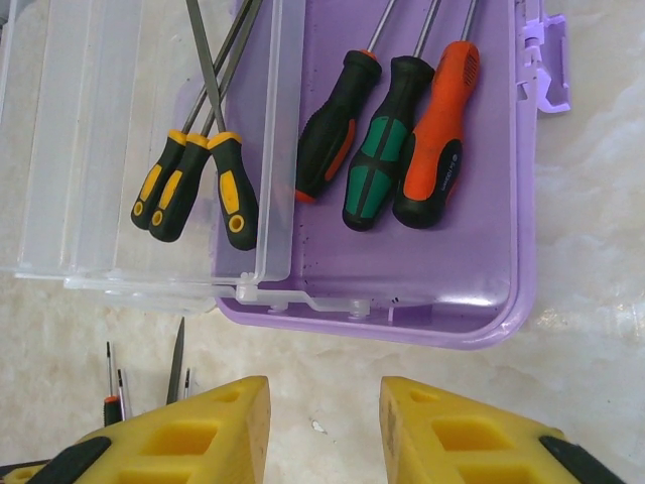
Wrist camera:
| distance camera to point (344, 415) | 241 mm |
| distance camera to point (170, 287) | 194 mm |
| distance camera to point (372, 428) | 231 mm |
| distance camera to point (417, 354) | 222 mm |
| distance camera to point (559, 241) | 192 mm |
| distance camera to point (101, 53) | 242 mm |
